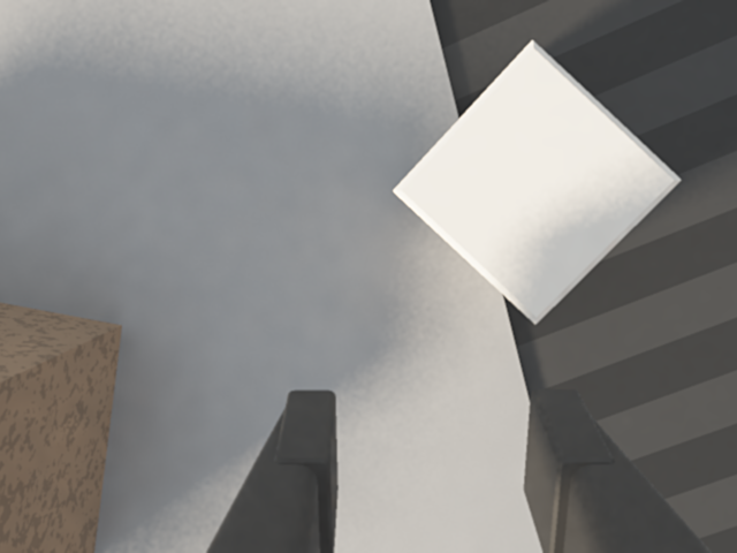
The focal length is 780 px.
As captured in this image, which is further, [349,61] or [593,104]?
[349,61]

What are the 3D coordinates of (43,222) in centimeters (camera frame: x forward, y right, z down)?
(19.4, -8.2, -1.4)

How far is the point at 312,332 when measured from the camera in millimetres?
191

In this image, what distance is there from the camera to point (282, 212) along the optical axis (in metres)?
0.188

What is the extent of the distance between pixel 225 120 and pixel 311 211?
0.099 ft

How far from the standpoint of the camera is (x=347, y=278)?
0.189 m

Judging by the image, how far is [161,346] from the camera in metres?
0.195

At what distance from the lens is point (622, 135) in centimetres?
14.3

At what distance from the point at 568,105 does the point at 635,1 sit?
0.173ft

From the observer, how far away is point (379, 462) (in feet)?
0.637

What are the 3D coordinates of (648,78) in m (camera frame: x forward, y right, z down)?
(0.180, 0.064, -0.045)

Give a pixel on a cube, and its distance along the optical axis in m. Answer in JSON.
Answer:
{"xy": [536, 183], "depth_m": 0.145}

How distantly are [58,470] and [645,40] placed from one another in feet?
0.540

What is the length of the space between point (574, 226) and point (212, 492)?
0.115m

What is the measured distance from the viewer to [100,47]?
0.187m

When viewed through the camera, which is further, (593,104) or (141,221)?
(141,221)

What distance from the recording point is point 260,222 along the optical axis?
0.620 ft
